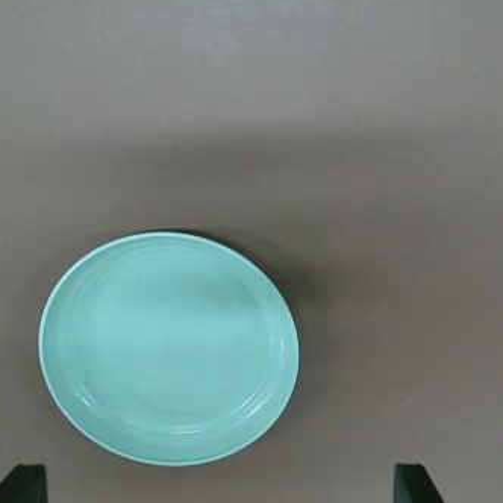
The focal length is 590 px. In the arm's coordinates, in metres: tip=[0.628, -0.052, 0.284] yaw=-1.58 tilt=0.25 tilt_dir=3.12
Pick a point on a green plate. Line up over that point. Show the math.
Green plate: at (168, 347)
Going straight down, the gripper lands at: (244, 208)
Offset right in the image ≈ -0.064 m
Offset up in the image ≈ -0.112 m
Image right, in the arm's axes = (cos(yaw), sin(yaw)) = (cos(-1.58), sin(-1.58)) = (-0.009, -1.000)
Image up, in the arm's axes = (-sin(yaw), cos(yaw)) = (1.000, -0.009)
Move = offset right · image right + offset up · image up = -0.064 · (-0.009, -1.000) + (-0.112) · (1.000, -0.009) = (-0.111, 0.065) m
Target = tip + move = (0.628, -0.052) + (-0.111, 0.065) = (0.517, 0.013) m
Length of the move = √((-0.111)² + 0.065²) = 0.129 m
Lined up already (within 0.02 m)? 0.129 ≥ 0.02, so no
